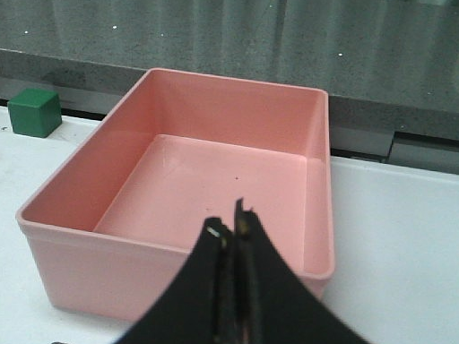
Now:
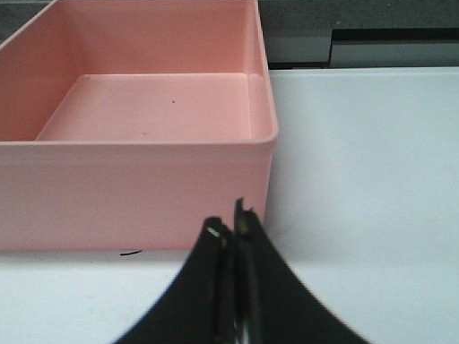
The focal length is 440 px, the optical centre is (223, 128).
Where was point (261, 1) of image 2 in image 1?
[331, 96]
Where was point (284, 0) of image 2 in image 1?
[353, 98]
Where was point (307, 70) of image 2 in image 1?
[366, 162]
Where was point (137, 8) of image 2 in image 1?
[218, 87]
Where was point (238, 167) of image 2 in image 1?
hidden
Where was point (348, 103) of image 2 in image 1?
[401, 208]
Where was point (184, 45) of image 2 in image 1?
[253, 124]
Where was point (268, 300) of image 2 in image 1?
on the gripper
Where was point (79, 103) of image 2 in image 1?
[153, 165]
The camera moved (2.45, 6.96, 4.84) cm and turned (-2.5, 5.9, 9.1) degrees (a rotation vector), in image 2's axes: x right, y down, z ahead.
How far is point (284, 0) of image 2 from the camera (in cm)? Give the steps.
In image 1: (353, 98)
Lens distortion: small
With the camera's turn undone = (353, 98) rotated by (2.5, -5.9, -9.1) degrees = (298, 63)
Disparity in y = 63 − 0 = 63 px
Pixels from centre = 63 − 128 = -65 px
Depth = (focal length × move down − pixels from centre × move ahead) / disparity = (440 × 6.96 − (-65) × 4.84) / 63 = (3062.4 − (-314.6)) / 63 = 3377 / 63 = 53.6 cm
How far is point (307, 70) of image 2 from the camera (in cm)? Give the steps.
In image 1: (366, 162)
Lens distortion: small
With the camera's turn undone = (366, 162) rotated by (2.5, -5.9, -9.1) degrees = (319, 123)
Disparity in y = 123 − 70 = 53 px
Pixels from centre = 123 − 128 = -5 px
Depth = (focal length × move down − pixels from centre × move ahead) / disparity = (440 × 6.96 − (-5) × 4.84) / 53 = (3062.4 − (-24.2)) / 53 = 3086.6 / 53 = 58.2 cm
